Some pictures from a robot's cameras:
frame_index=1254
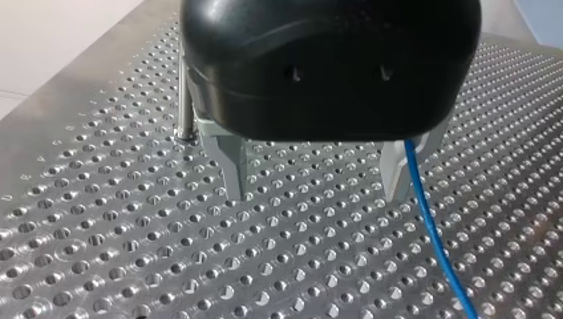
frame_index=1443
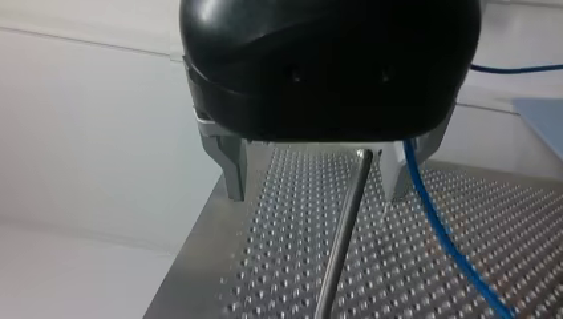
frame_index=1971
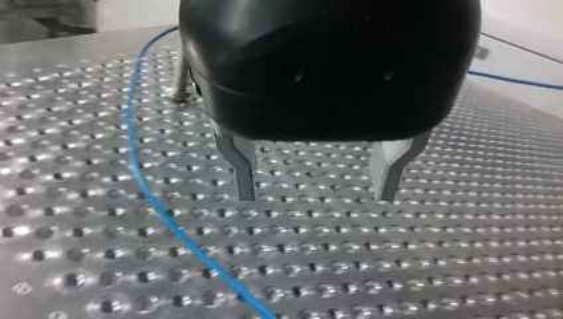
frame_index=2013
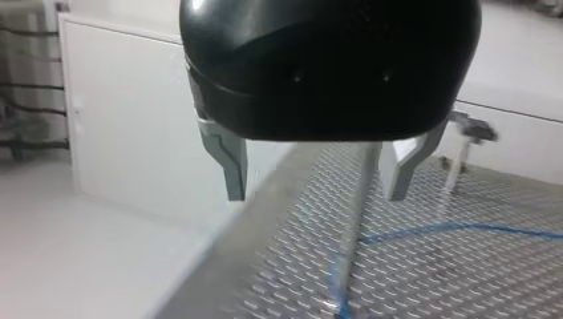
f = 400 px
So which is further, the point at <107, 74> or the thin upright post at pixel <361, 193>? point at <107, 74>
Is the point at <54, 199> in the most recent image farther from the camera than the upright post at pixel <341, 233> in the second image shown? yes
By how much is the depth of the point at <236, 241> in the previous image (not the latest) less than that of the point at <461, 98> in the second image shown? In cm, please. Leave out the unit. 96.8
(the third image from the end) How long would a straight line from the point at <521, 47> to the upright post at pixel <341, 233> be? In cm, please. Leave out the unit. 133.4
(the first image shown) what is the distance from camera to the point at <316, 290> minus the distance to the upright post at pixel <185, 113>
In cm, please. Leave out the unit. -7.6
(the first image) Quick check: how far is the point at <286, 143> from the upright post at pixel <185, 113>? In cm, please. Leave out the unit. 8.8
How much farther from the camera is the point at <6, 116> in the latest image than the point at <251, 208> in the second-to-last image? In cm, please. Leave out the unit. 152.9
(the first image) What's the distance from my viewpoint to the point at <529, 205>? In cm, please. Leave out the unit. 34.3
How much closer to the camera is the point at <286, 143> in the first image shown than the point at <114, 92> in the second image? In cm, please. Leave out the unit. 86.6
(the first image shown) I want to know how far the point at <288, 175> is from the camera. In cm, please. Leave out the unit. 31.6
